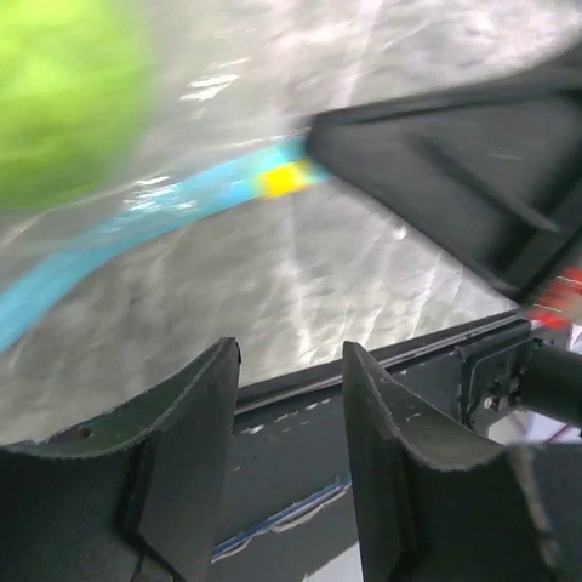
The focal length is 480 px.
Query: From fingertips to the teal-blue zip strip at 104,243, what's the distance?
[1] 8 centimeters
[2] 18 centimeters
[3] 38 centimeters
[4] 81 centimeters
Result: [1] 8 centimeters
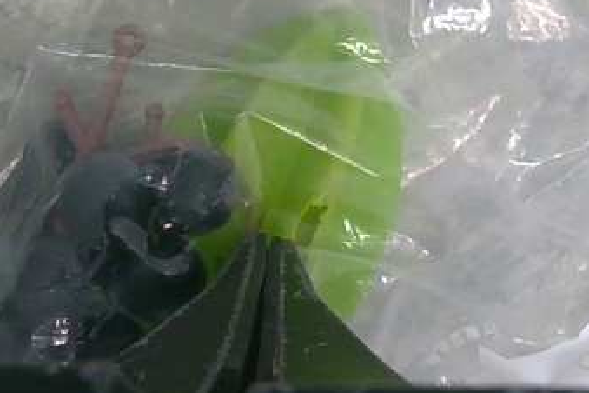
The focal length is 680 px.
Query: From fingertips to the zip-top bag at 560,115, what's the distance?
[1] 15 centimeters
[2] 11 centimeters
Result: [1] 15 centimeters
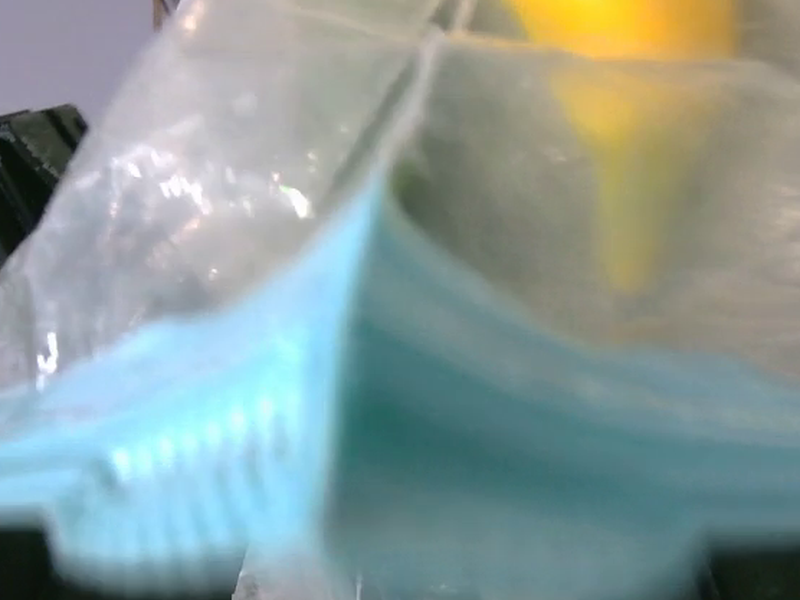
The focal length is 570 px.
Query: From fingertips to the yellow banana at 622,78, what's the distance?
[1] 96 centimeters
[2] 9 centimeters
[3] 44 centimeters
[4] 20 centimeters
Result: [2] 9 centimeters
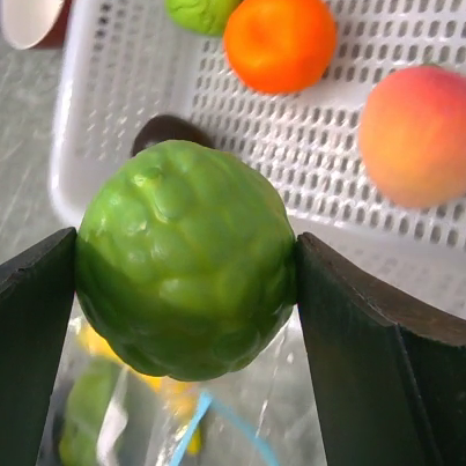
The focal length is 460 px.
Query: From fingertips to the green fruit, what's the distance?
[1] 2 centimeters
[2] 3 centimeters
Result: [2] 3 centimeters
